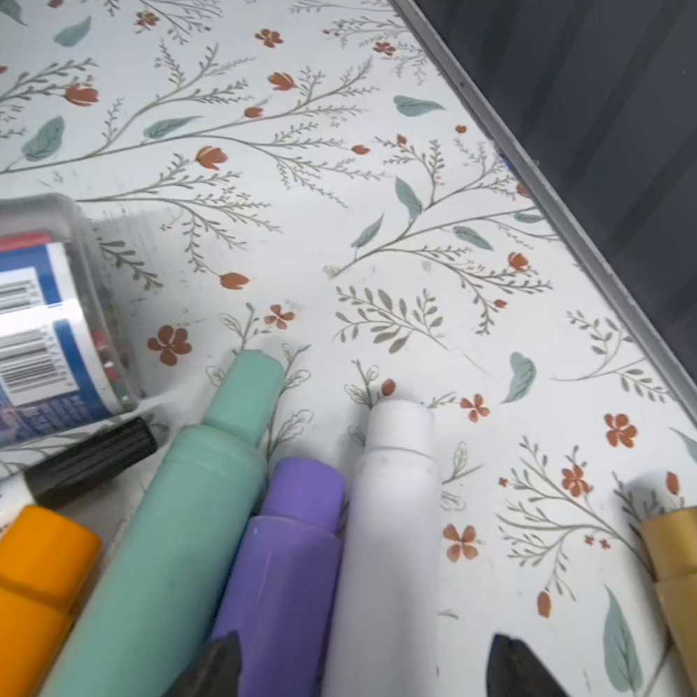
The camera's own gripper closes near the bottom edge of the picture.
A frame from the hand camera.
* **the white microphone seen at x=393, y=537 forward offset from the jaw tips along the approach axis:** 5.0 cm
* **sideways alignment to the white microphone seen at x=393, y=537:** 0.6 cm to the right
